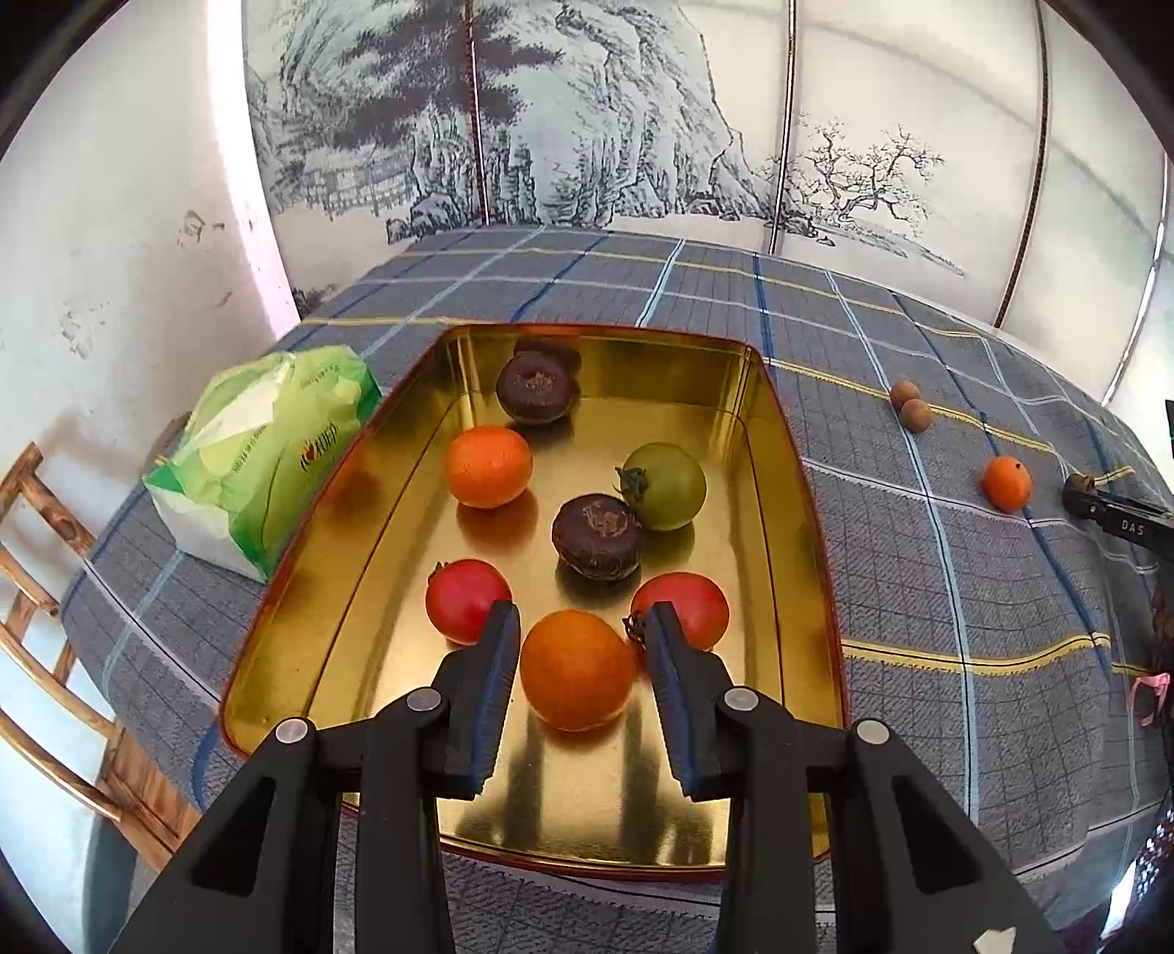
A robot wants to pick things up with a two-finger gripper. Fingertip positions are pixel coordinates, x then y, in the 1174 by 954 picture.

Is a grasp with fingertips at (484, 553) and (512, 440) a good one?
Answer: Yes

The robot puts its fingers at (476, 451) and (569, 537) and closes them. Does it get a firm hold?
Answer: No

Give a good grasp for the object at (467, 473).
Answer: [[437, 487], [550, 484]]

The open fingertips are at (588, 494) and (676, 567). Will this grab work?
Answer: Yes

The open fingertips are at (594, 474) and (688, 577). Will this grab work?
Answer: Yes

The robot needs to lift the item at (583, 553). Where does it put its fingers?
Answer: [[594, 489], [674, 564]]

